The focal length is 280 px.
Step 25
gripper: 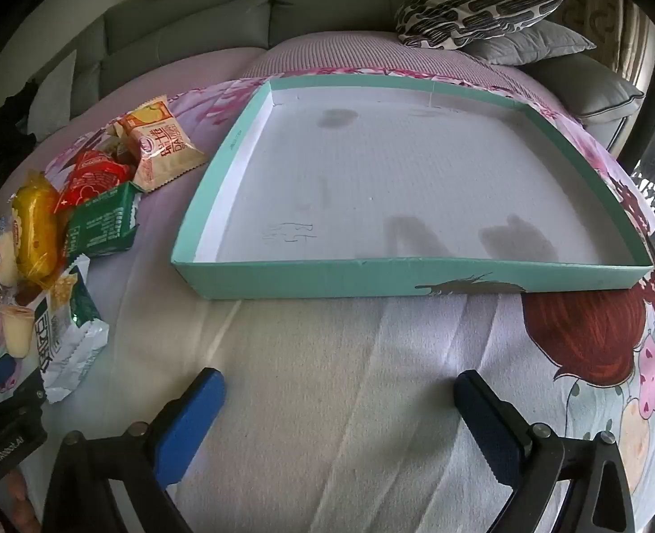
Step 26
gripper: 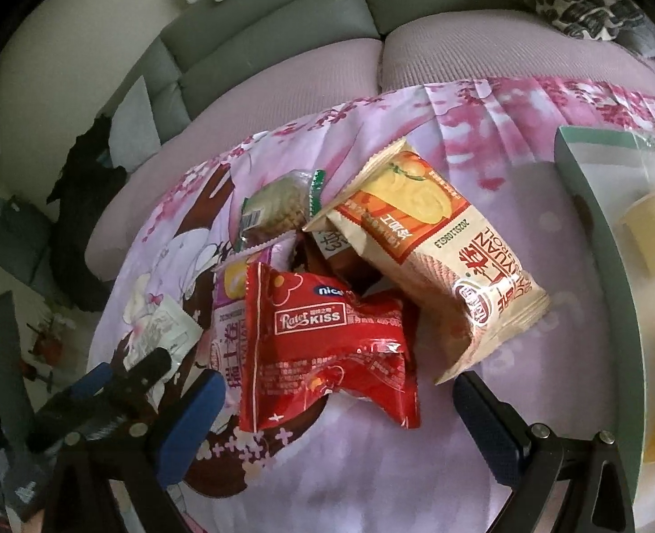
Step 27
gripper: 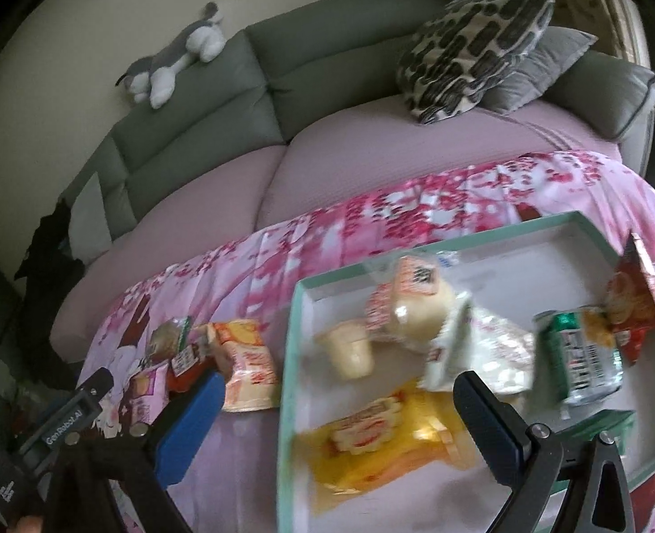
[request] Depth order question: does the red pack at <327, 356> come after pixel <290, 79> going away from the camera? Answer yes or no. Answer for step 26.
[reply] No.
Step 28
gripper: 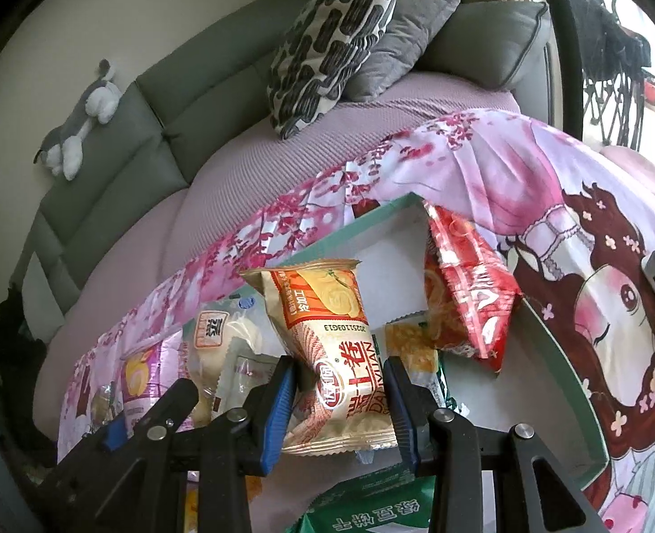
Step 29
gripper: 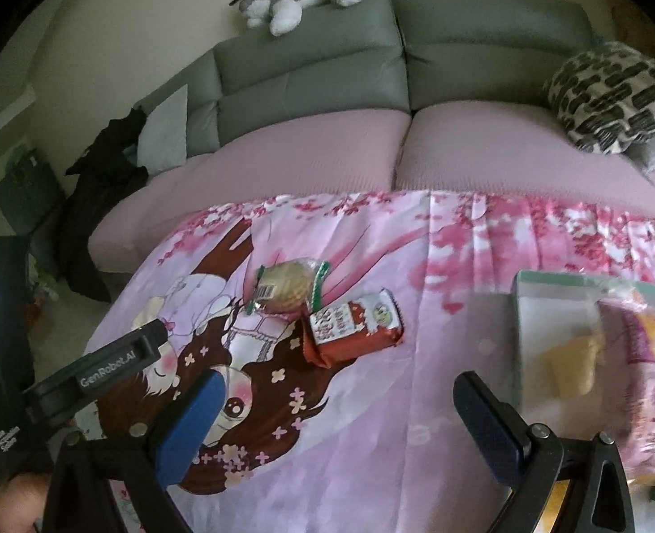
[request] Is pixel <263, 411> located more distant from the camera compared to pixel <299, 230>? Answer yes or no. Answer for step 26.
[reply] No.
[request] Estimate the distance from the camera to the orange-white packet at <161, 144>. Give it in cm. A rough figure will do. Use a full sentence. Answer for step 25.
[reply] From the look of it, the orange-white packet at <161, 144> is 17 cm from the camera.
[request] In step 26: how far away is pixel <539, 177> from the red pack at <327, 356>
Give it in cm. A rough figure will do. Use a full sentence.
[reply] In the real scene, the red pack at <327, 356> and pixel <539, 177> are separated by 16 cm, point to point.
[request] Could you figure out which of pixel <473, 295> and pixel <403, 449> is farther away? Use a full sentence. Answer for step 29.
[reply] Given pixel <473, 295> and pixel <403, 449>, the farther one from the lens is pixel <473, 295>.
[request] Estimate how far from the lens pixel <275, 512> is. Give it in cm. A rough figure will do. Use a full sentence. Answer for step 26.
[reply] Along the camera's viewing axis, pixel <275, 512> is 10 cm out.
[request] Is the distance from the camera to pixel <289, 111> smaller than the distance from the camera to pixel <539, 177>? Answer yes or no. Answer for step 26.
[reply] No.
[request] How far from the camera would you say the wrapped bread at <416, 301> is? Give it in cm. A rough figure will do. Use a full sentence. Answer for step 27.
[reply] The wrapped bread at <416, 301> sits 17 cm from the camera.
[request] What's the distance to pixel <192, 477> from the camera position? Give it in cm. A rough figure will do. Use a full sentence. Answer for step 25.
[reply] From where the picture was taken, pixel <192, 477> is about 8 cm away.
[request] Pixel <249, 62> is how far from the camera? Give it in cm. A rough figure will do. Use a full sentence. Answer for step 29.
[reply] The photo places pixel <249, 62> at a depth of 87 cm.
